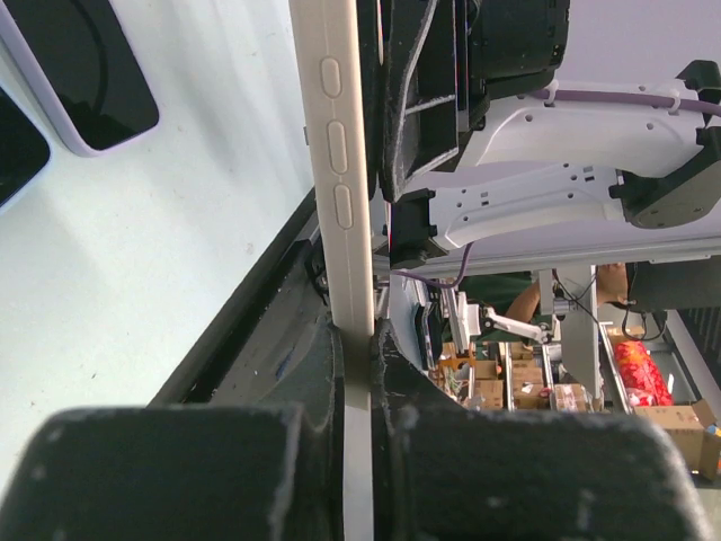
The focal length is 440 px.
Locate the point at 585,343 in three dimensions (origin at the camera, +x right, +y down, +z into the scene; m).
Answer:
(0.535, 0.168, 1.060)

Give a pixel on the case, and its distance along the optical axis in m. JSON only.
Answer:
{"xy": [343, 169], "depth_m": 0.098}

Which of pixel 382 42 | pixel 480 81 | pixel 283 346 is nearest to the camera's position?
pixel 382 42

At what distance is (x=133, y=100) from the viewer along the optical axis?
28.1 cm

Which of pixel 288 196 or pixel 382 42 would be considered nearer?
pixel 382 42

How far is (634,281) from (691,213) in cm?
64.6

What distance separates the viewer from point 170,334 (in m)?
0.309

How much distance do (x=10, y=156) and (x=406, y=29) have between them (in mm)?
193

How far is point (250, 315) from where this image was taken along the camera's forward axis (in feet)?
1.338

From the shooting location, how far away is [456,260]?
859mm

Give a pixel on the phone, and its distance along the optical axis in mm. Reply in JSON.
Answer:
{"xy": [86, 67], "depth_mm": 250}

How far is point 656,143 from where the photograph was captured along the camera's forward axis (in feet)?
1.095

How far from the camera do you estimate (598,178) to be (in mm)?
425

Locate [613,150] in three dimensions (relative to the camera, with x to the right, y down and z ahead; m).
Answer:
(0.195, -0.097, 0.341)

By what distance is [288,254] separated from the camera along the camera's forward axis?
0.492 metres

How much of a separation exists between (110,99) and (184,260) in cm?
11.7

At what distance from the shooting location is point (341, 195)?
0.336 ft

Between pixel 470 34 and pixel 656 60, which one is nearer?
pixel 470 34

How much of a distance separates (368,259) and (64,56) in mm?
237
